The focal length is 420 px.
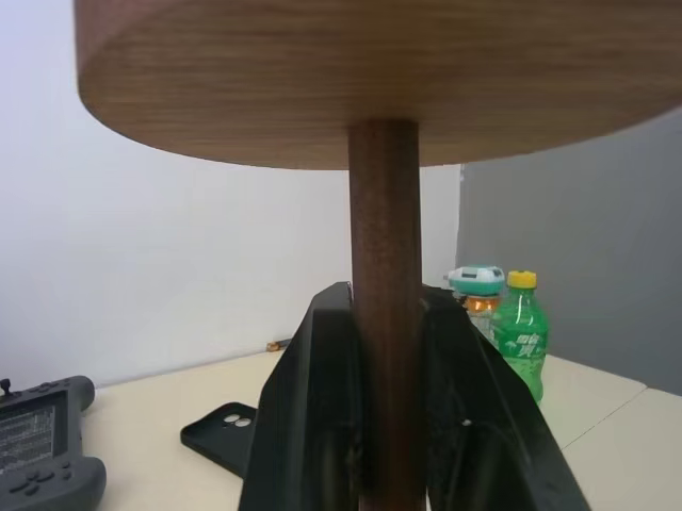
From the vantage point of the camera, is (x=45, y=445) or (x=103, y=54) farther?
(x=45, y=445)

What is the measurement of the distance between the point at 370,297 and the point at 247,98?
39mm

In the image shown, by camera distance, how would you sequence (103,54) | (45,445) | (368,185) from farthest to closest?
(45,445) → (368,185) → (103,54)

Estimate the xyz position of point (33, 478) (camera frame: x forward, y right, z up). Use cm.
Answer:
(28.7, -21.2, -15.3)

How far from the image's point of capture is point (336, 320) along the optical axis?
7.6 cm

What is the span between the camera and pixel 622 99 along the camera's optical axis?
7.1cm

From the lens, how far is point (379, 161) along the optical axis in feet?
0.245

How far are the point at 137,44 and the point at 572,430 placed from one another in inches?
22.63

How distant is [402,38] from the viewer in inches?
2.03

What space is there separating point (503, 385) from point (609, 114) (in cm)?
5.6

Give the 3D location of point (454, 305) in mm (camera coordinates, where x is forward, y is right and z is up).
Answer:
(81, 22, -9)

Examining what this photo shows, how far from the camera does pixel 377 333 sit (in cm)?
7.2

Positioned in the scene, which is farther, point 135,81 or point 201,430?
point 201,430

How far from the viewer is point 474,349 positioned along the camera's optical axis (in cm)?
6.9

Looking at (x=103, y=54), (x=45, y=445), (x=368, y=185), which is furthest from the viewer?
(x=45, y=445)

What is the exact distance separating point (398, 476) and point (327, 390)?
0.025m

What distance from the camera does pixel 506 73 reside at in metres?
0.061

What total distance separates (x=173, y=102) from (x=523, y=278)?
0.431 m

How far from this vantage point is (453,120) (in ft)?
0.264

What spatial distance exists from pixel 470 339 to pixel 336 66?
0.159 feet

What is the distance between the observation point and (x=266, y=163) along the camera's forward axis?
0.115m

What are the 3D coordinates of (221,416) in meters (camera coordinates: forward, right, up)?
(0.498, -0.142, -0.190)
